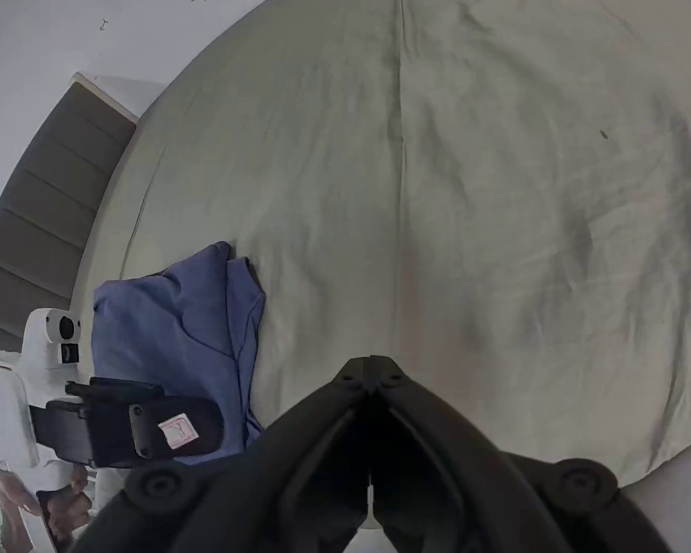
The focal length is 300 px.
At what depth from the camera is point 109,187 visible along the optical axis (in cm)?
77.9

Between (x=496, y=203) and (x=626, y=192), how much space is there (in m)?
0.08

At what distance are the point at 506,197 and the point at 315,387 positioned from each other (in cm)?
15.9

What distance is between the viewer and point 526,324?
129 millimetres

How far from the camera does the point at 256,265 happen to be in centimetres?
24.0

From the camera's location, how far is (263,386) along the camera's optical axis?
0.657ft

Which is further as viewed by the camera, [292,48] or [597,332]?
[292,48]

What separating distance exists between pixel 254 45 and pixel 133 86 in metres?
0.85

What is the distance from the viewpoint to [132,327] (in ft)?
0.78

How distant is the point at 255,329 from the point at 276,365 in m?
0.03

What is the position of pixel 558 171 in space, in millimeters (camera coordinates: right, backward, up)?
(121, -137, 56)

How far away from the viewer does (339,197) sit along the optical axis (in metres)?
0.21

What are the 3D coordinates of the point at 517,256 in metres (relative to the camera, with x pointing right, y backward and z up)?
(0.088, -0.140, 0.008)

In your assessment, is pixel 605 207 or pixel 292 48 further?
pixel 292 48

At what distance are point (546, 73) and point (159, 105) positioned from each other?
1.12m

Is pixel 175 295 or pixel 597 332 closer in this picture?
pixel 597 332

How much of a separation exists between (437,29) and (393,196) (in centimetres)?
19.8

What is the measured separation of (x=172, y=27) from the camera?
0.71 metres

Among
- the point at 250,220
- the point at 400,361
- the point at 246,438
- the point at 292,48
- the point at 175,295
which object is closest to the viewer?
the point at 400,361

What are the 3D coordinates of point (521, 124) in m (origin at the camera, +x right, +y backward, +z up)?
(0.113, -0.155, 0.095)

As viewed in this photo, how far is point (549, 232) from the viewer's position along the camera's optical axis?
0.13m

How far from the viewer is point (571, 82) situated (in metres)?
0.14

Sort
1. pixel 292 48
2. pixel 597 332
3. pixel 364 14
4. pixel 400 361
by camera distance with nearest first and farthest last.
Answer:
pixel 597 332, pixel 400 361, pixel 364 14, pixel 292 48
